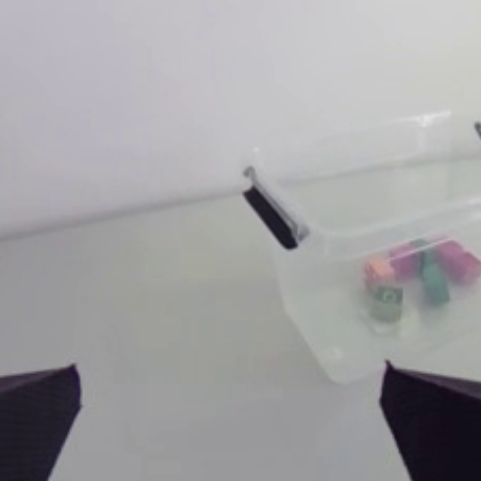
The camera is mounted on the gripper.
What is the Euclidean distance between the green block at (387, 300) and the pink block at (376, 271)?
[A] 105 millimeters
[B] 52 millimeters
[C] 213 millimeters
[B]
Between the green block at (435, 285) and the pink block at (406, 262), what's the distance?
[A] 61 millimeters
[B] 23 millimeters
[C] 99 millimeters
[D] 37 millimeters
[A]
